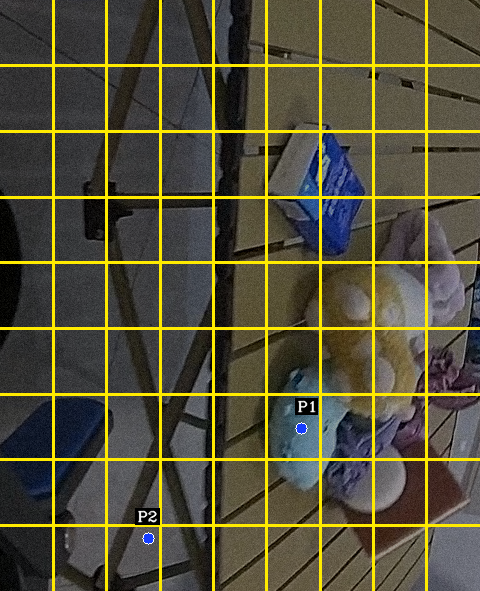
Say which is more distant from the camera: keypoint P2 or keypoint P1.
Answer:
keypoint P2
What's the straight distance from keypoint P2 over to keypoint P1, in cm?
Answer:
85.8 cm
